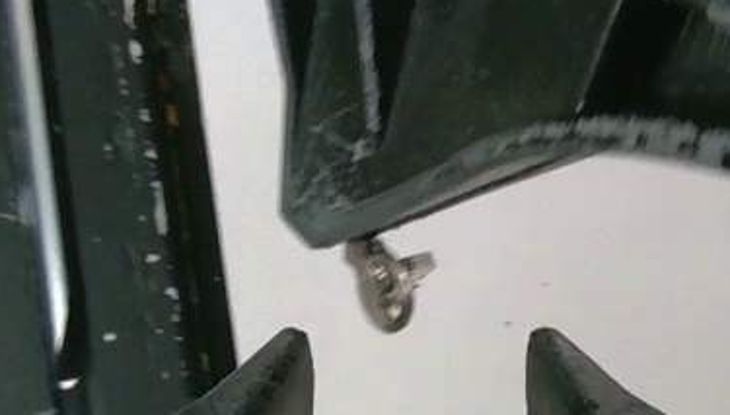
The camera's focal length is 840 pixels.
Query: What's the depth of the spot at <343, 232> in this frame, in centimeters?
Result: about 14.3cm
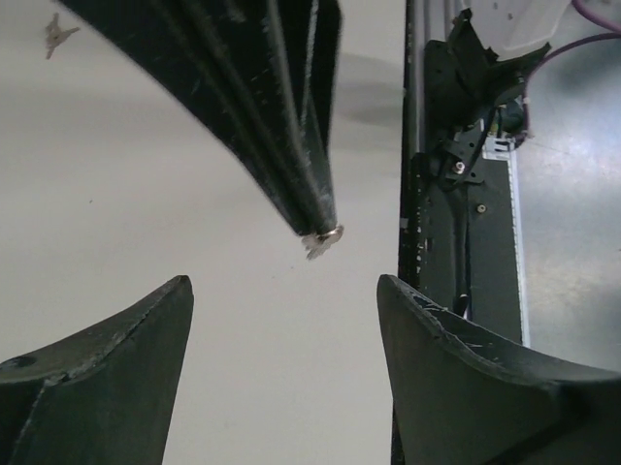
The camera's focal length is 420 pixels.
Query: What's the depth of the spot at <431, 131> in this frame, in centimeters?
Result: about 51.4cm
